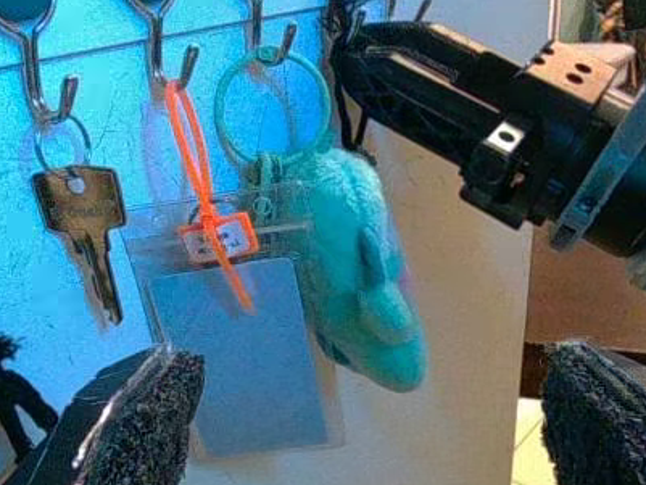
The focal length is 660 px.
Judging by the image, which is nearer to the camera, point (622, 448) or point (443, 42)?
point (622, 448)

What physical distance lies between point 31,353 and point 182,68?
0.337 ft

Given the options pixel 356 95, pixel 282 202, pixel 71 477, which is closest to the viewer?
pixel 71 477

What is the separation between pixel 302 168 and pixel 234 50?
0.05 metres

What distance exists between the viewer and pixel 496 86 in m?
0.25

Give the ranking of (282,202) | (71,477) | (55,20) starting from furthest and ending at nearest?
(282,202), (55,20), (71,477)

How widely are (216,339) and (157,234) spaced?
0.04m

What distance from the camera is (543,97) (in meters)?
0.24

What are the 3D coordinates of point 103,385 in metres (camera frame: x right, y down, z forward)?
(-0.032, 0.021, 0.093)

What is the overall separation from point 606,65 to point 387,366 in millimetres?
140

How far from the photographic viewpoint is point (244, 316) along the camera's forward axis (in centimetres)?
23.4

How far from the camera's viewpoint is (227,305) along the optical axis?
0.23m

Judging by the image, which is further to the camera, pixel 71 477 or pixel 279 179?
pixel 279 179

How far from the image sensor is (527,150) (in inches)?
9.62

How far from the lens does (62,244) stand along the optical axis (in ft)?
0.62

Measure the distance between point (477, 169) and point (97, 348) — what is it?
14.4 cm

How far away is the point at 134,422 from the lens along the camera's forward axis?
0.280 ft

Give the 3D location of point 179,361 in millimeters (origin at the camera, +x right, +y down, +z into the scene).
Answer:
(-24, 20, 106)

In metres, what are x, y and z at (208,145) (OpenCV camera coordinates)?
(-0.041, -0.034, 0.238)

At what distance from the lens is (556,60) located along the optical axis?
0.25 metres

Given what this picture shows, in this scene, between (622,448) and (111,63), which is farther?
(111,63)

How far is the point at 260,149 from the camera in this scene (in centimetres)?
25.9
